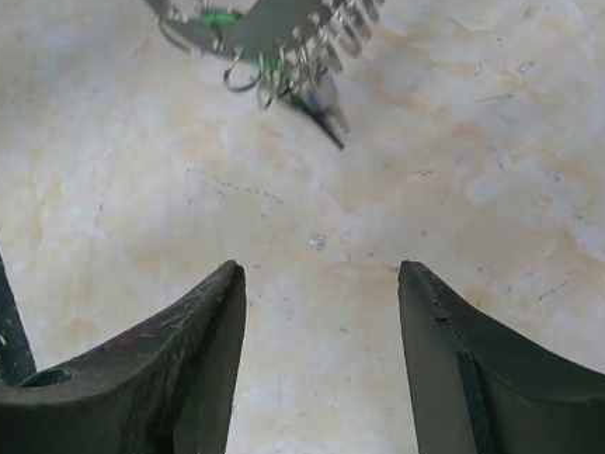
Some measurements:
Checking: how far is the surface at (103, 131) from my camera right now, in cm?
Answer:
36.6
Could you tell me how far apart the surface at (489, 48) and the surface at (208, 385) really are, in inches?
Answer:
10.3
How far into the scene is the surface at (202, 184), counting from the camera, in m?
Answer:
0.322
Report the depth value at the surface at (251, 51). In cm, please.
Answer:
19.2
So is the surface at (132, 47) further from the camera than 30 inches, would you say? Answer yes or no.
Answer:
No.
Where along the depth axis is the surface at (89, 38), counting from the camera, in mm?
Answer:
409
